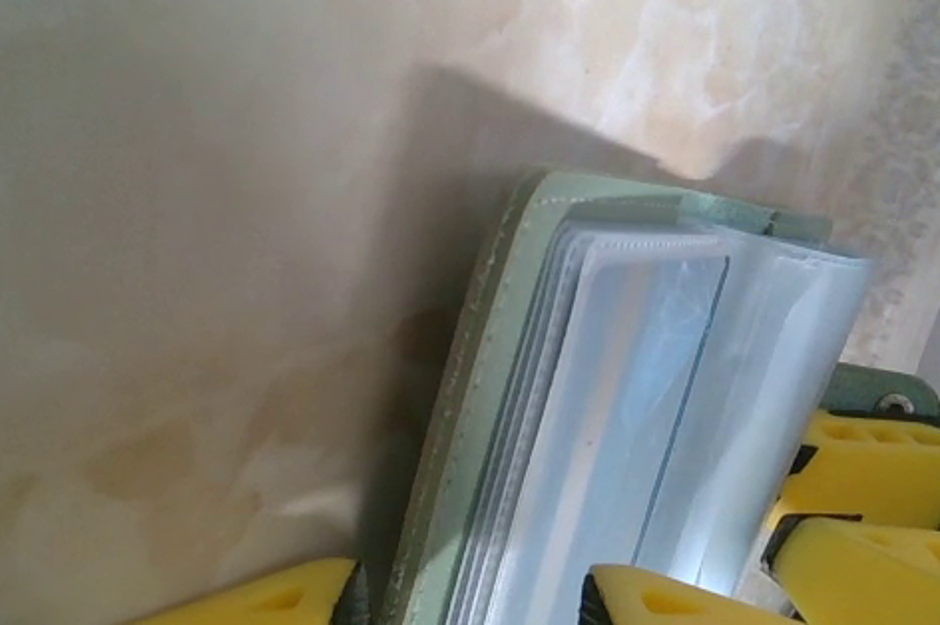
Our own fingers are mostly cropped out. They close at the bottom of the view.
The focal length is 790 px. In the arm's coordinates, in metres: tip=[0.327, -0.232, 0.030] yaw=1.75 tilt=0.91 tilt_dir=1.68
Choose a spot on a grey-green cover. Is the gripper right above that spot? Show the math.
Grey-green cover: pixel (461, 426)
Spot straight below the gripper: (451, 584)
Offset right in the picture: about 0.004 m
Offset up in the picture: about 0.022 m
Picture right, in the arm's axes = (cos(yaw), sin(yaw)) = (cos(1.75), sin(1.75)) = (-0.178, 0.984)
Picture up, in the arm's axes = (-sin(yaw), cos(yaw)) = (-0.984, -0.178)
Move = offset right * picture right + offset up * picture up = 0.004 * (-0.178, 0.984) + 0.022 * (-0.984, -0.178) = (-0.022, 0.000) m
Goal = tip + move = (0.327, -0.232) + (-0.022, 0.000) = (0.305, -0.232) m
Distance to move = sqrt((-0.022)^2 + 0.000^2) = 0.022 m
Lined up (within 0.02 m)? 0.022 >= 0.02, so no
